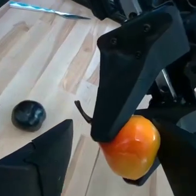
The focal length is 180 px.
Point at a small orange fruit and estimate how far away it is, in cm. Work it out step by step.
Pixel: (133, 147)
Edge pixels: (110, 168), (157, 130)
Span in pixels = sqrt((157 - 110)**2 + (168 - 130)**2) = 60 px
True span ~ 3.0 cm
Distance from the camera = focal length * true span / span in pixels = 180 * 3.0 / 60 = 9.0 cm
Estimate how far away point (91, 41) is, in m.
0.51
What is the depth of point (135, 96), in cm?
9.2
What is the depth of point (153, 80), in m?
0.10
